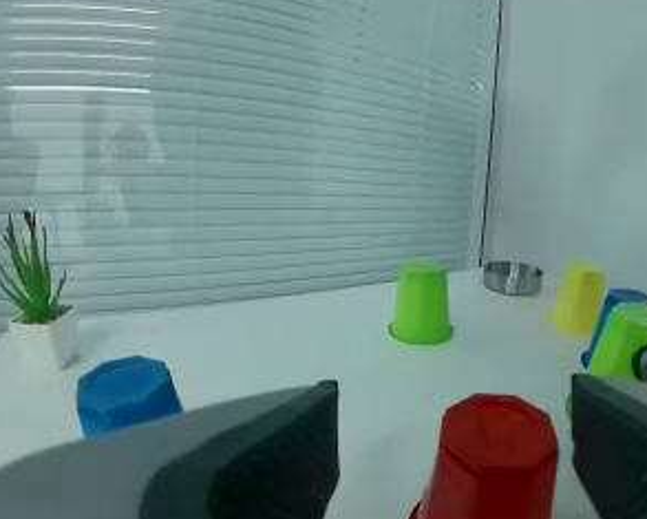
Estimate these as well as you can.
Does this frame include the red cup? (Y/N)
Answer: Y
